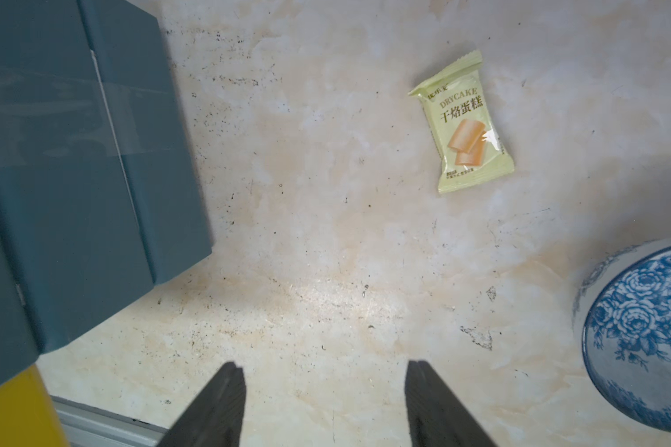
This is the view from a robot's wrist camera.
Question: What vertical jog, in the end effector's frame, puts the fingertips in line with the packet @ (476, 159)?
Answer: up: 0.4 inches

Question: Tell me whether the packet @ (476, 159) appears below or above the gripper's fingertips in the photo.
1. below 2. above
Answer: 2. above

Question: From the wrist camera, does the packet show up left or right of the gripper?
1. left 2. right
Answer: 2. right

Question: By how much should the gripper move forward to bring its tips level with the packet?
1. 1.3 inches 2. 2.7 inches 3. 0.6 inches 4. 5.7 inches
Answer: 4. 5.7 inches

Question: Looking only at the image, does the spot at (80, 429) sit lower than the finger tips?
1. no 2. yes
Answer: 2. yes

